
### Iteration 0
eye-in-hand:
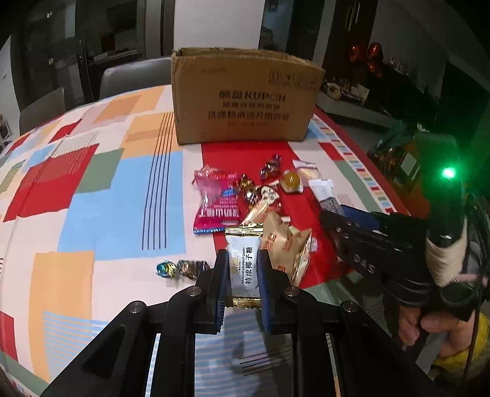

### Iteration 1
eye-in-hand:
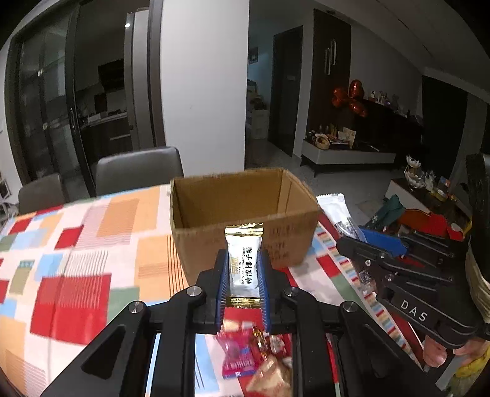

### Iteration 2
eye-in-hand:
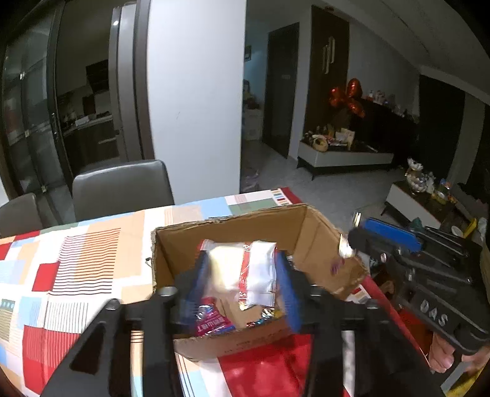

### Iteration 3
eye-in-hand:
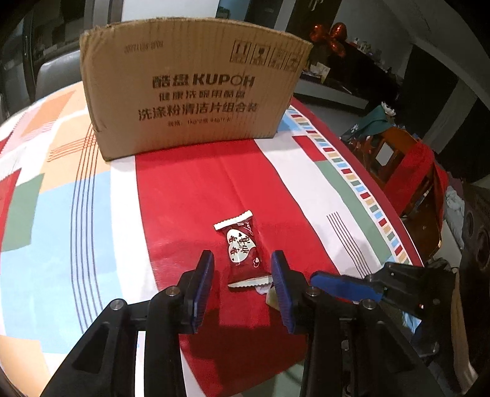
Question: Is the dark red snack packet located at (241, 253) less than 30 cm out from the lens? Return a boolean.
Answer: true

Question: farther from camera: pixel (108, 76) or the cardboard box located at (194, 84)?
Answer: the cardboard box located at (194, 84)

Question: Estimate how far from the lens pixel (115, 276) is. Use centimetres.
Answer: 12.0 cm

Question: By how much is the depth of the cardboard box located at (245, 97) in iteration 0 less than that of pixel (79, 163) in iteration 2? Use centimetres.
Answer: 212.5 cm

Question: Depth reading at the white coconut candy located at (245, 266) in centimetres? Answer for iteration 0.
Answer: 11.7 cm

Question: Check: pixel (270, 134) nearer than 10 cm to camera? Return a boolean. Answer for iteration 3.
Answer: false

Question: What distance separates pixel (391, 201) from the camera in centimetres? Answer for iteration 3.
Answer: 46.9 cm

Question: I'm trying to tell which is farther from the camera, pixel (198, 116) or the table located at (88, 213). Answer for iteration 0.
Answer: pixel (198, 116)

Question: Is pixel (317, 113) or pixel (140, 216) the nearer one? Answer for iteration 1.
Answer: pixel (140, 216)

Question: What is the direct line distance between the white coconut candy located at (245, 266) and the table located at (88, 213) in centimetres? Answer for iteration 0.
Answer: 22.8 cm

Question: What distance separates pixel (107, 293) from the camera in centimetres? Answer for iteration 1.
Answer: 28.1 cm

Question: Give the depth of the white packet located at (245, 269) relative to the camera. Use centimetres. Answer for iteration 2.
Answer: 12.1 cm

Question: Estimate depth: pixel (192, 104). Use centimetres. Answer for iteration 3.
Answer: 17.7 cm

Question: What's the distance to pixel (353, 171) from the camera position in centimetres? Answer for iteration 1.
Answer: 264.9 cm

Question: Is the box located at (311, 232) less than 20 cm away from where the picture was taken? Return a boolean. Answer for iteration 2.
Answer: false

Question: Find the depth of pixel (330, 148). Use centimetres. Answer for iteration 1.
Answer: 219.5 cm

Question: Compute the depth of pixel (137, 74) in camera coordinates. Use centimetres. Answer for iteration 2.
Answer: 83.1 cm

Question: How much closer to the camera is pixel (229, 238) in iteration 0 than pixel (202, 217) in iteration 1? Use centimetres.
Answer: 28.4 cm

